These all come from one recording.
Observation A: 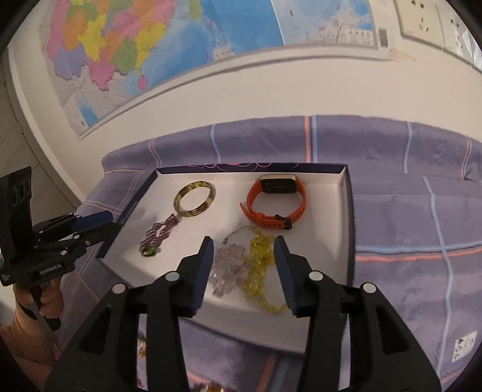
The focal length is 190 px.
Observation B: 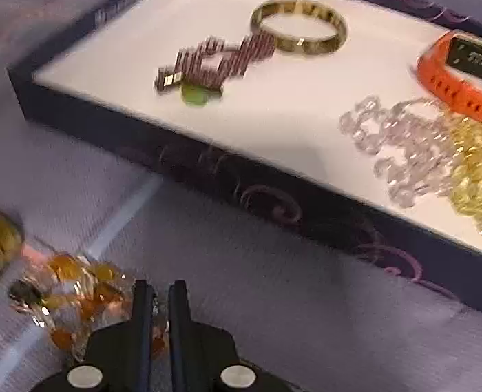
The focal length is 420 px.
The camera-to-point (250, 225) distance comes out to 0.163 m.
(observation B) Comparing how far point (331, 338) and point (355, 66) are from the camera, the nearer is point (331, 338).
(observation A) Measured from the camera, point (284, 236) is 0.182 m away.
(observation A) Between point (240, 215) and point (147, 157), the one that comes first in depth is point (240, 215).
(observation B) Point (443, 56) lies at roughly 0.229 m from the camera.
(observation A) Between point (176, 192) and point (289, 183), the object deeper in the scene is point (176, 192).
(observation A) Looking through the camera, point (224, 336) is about 0.126 m away.
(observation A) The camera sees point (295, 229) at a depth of 0.183 m.
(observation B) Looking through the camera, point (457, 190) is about 0.176 m away.
